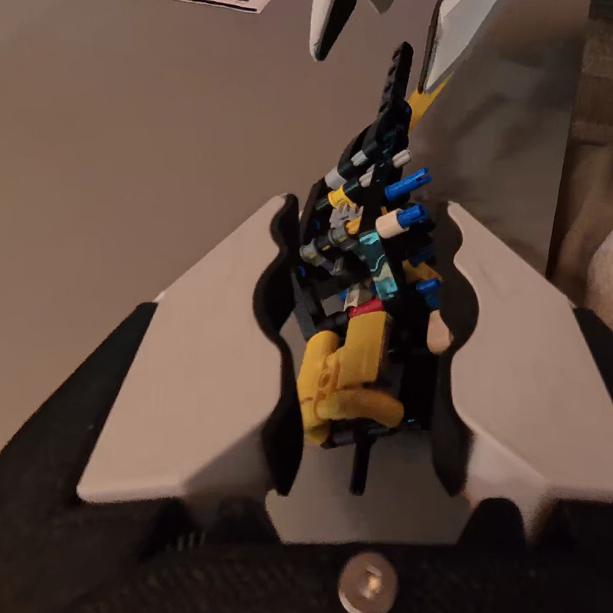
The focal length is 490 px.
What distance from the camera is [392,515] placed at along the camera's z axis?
6.82 inches

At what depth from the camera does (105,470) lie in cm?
7.2

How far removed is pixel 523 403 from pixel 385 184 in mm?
106

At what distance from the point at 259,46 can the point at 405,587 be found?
1.154ft

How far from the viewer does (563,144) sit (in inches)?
10.11

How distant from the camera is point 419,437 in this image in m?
0.185

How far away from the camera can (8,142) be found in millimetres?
296

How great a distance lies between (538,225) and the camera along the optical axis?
0.228 metres

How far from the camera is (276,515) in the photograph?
17.8 cm

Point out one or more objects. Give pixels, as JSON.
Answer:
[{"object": "model", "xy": [371, 271]}]

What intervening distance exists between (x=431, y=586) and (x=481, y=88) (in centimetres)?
30.8

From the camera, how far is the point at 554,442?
0.067m

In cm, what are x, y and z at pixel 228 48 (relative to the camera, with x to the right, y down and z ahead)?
(-5.1, -17.9, 33.4)

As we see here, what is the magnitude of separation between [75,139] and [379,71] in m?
0.187

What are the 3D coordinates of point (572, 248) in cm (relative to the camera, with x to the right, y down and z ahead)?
(13.4, -2.9, 23.0)
